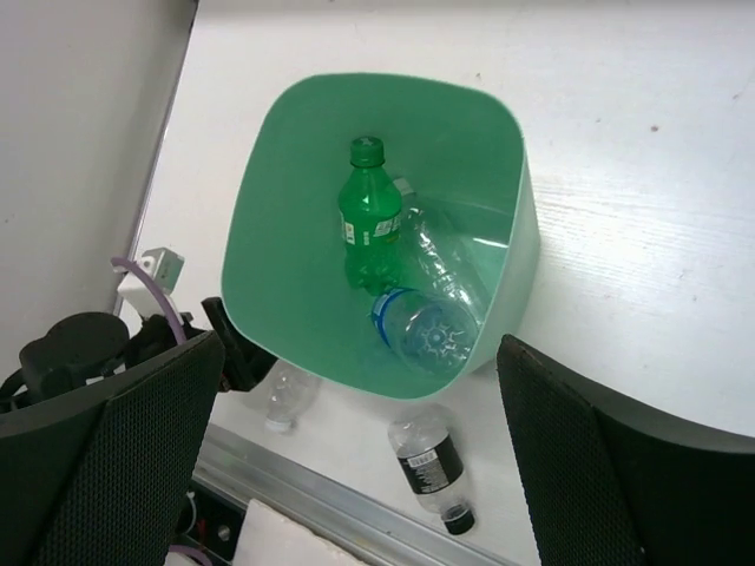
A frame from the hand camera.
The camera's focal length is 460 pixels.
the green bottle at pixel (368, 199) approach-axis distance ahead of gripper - 10.0 inches.
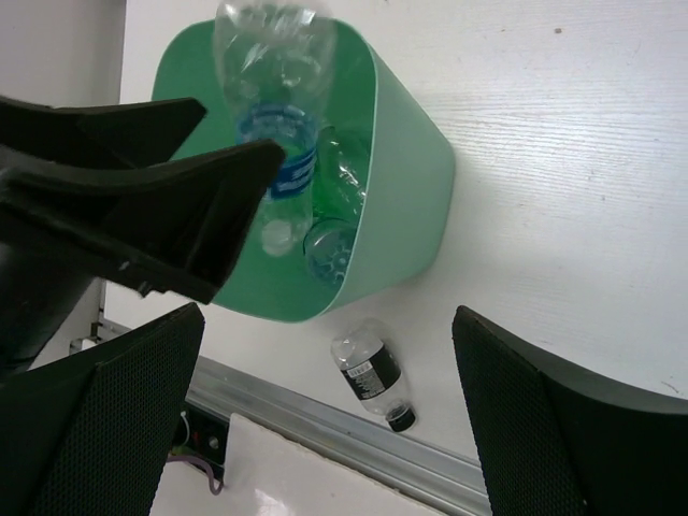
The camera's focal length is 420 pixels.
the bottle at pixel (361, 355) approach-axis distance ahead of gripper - 5.6 inches.
